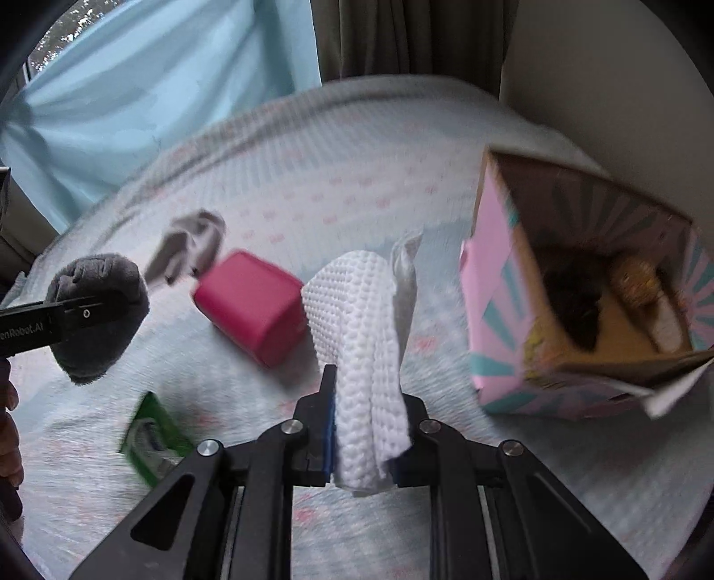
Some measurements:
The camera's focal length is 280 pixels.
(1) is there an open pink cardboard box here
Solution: Yes
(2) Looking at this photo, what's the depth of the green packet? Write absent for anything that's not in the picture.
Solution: Roughly 15.1 centimeters
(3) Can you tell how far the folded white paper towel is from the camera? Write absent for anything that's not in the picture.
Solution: Roughly 10.2 centimeters
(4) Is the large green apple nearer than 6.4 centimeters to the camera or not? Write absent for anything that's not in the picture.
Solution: absent
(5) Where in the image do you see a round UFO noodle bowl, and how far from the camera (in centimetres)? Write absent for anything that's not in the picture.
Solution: absent
